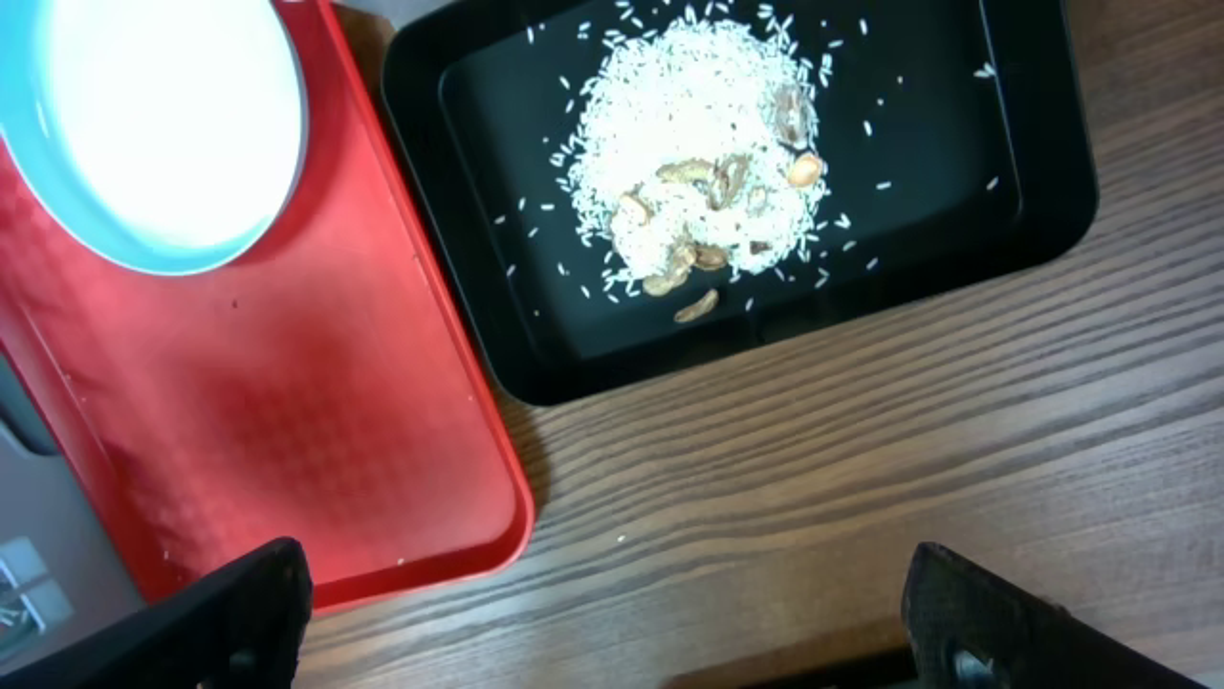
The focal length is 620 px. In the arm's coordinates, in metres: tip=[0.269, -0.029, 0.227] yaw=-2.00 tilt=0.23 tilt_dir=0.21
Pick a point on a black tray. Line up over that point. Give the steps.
Black tray: pixel (970, 131)
Going straight down, the gripper lands at: (672, 302)
Gap right in the picture: about 0.132 m
Gap up in the picture: about 0.084 m
Picture right, in the arm's axes = (cos(yaw), sin(yaw)) = (cos(-2.00), sin(-2.00)) = (-0.416, -0.909)
Picture up, in the arm's axes = (-sin(yaw), cos(yaw)) = (0.909, -0.416)
Move = gap right * picture right + gap up * picture up = 0.132 * (-0.416, -0.909) + 0.084 * (0.909, -0.416) = (0.021, -0.155) m
Target = tip + move = (0.269, -0.029) + (0.021, -0.155) = (0.290, -0.184) m
Distance to move = sqrt(0.021^2 + (-0.155)^2) = 0.156 m
Lined up to begin with (within 0.02 m)? 0.156 >= 0.02, so no
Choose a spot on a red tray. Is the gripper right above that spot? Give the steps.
Red tray: pixel (261, 395)
Going straight down, the gripper lands at: (672, 302)
Gap right in the picture: about -0.249 m
Gap up in the picture: about -0.066 m
Picture right, in the arm's axes = (cos(yaw), sin(yaw)) = (cos(-2.00), sin(-2.00)) = (-0.416, -0.909)
Picture up, in the arm's axes = (-sin(yaw), cos(yaw)) = (0.909, -0.416)
Move = gap right * picture right + gap up * picture up = -0.249 * (-0.416, -0.909) + (-0.066) * (0.909, -0.416) = (0.044, 0.254) m
Target = tip + move = (0.269, -0.029) + (0.044, 0.254) = (0.313, 0.225) m
Distance to move = sqrt(0.044^2 + 0.254^2) = 0.258 m
Lined up (within 0.02 m)? 0.258 >= 0.02, so no
